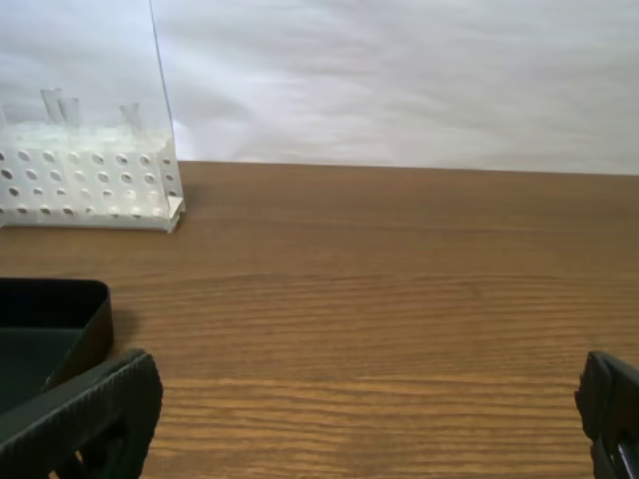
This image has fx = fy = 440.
Query: Fingertips to the rack at pixel x=77, y=180: how far?
Result: The gap is 42.9 cm.
Query: Figure out whether the tray at pixel x=17, y=331 lies left or right of the hand.
Result: I'm going with left.
